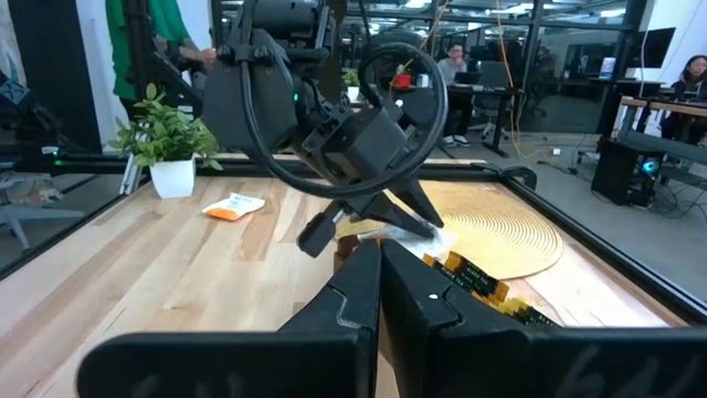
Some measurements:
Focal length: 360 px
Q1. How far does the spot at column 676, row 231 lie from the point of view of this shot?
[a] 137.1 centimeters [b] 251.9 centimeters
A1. b

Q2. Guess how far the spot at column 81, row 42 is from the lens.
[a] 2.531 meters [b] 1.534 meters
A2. a

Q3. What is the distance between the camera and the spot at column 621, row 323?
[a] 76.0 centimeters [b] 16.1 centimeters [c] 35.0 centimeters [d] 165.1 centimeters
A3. c

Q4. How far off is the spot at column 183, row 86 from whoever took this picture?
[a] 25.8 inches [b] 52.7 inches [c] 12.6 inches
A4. a

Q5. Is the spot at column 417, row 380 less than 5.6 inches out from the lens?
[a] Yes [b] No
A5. a

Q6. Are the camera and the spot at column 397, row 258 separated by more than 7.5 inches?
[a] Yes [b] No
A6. b

